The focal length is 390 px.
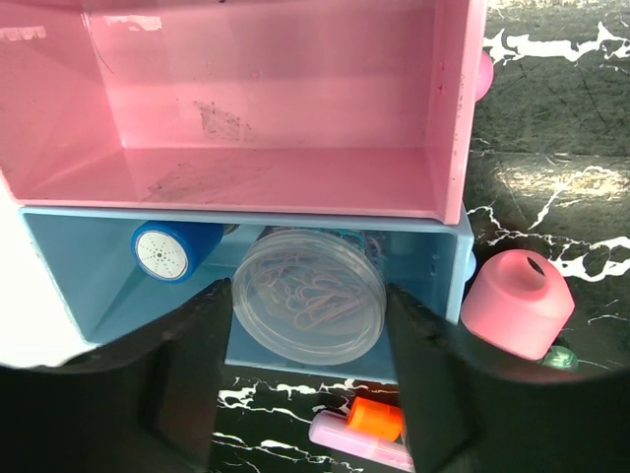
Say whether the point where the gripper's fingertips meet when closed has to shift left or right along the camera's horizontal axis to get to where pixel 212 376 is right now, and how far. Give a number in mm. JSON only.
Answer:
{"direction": "left", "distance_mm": 30}

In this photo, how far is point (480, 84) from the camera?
0.125 metres

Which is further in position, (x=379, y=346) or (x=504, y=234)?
(x=504, y=234)

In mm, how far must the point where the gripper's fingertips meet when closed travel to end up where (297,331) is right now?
19

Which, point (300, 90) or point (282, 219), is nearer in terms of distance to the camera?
point (282, 219)

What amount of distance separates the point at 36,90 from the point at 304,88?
0.110m

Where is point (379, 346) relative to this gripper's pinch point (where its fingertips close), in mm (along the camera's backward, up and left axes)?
(-21, -28, -30)

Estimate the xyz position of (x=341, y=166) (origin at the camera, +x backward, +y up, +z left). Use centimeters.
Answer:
(-16.0, 3.1, -1.0)

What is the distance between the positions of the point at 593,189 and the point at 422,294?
91 millimetres

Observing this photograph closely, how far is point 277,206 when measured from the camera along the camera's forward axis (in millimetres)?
129

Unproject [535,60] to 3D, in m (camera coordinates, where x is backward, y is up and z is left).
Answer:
(-0.155, 0.073, -0.089)

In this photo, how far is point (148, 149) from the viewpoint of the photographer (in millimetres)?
200

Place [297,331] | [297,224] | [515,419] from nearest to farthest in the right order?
[515,419] → [297,224] → [297,331]

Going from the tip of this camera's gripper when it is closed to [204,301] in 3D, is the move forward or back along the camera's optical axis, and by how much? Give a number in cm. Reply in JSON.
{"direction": "back", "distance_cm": 3.2}

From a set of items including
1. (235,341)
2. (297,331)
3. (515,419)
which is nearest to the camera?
(515,419)

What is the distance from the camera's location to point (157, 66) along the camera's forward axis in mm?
180

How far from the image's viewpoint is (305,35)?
163 mm

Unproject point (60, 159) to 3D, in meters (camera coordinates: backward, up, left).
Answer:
(-0.166, 0.035, 0.112)

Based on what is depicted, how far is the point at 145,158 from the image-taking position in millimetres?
188

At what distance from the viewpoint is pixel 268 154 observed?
0.182 meters

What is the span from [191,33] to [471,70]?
0.132 meters

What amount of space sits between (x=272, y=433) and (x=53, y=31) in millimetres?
291

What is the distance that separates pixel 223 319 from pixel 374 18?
132mm

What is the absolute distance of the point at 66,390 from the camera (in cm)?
4.8

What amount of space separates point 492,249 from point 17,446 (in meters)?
0.198

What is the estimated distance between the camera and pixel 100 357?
74 mm
